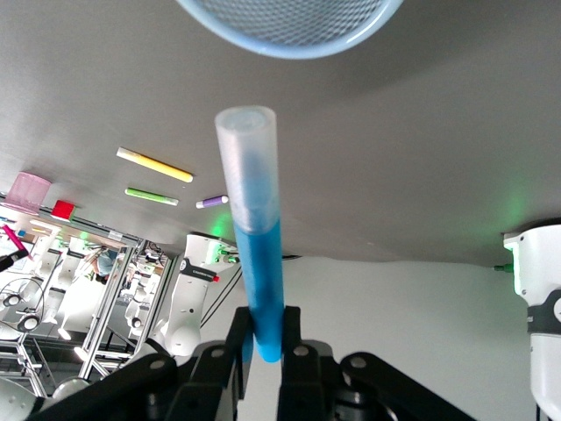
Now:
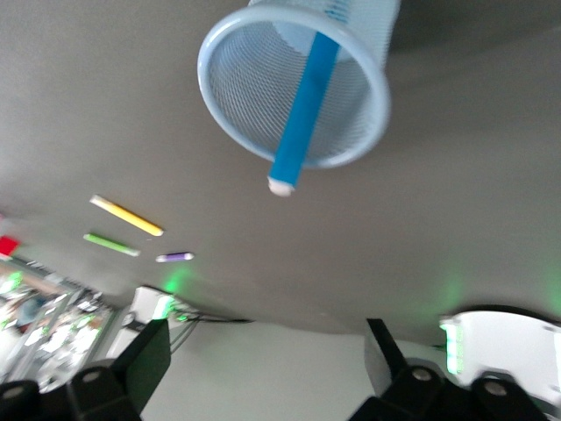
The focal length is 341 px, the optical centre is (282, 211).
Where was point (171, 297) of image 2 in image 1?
[219, 241]
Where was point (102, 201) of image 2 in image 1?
[128, 153]
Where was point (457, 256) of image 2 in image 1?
[523, 164]
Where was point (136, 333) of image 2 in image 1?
[193, 276]
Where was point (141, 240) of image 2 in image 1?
[176, 189]
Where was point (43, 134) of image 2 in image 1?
[50, 90]
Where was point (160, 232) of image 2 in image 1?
[192, 178]
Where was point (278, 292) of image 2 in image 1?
[321, 226]
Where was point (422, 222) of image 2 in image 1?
[477, 127]
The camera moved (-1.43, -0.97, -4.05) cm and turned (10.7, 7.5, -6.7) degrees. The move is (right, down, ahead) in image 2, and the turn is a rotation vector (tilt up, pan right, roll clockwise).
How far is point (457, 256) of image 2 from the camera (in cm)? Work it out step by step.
Same point in image 1: (523, 164)
Lens distortion: small
Without the rotation = (523, 164) rotated by (-10.7, -7.5, 6.7) degrees = (461, 253)
Shift in x = 461 - 457 = 4 px, too small to triangulate
Depth by eye ~ 42.1 cm
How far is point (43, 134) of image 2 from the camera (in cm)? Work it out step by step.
Same point in image 1: (50, 90)
Lens distortion: small
Without the rotation = (50, 90) rotated by (-10.7, -7.5, 6.7) degrees = (8, 120)
Shift in x = 8 - 43 = -35 px
Pixels from centre = 8 - 282 = -274 px
Depth = (focal length * move right - pixels from centre * move ahead) / shift = (341 * (-1.43) - (-274) * (-4.05)) / (-35) = (-487.63 - 1109.7) / (-35) = -1597.33 / (-35) = 45.6 cm
